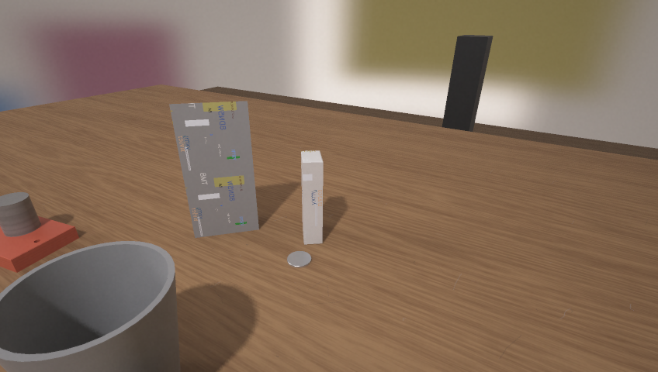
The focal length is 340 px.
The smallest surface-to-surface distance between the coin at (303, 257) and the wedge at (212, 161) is 0.05 metres.
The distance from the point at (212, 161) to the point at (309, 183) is 0.09 metres.
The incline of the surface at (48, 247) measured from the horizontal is 90 degrees.
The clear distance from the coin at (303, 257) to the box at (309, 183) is 0.01 metres.
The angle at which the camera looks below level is 26 degrees.
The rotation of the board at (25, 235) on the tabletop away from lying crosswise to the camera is 20 degrees.
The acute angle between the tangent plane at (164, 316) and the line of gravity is 8 degrees.
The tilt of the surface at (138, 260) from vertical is 8 degrees.
